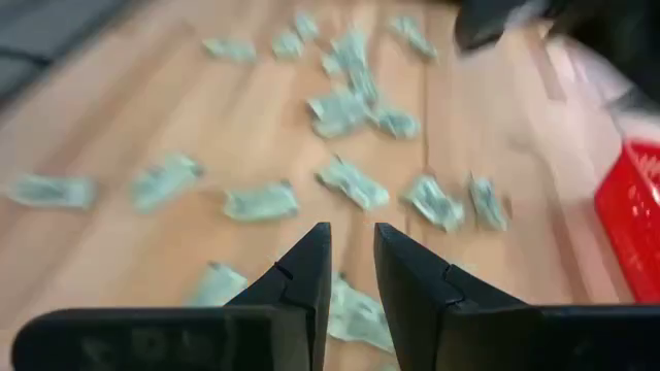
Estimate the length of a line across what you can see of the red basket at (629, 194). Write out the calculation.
True size ≈ 10.5 cm
Edges: (627, 140), (627, 280)
Size in pixels = 280 - 140 = 140 px
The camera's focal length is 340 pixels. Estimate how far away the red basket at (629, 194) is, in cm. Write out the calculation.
Distance = focal length × true size / size in pixels = 340 × 10.5 / 140 = 25.5 cm
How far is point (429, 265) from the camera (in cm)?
7.5
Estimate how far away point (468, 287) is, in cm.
6.5
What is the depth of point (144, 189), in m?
0.253
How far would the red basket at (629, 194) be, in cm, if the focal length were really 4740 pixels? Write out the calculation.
Distance = focal length × true size / size in pixels = 4740 × 10.5 / 140 = 355.5 cm
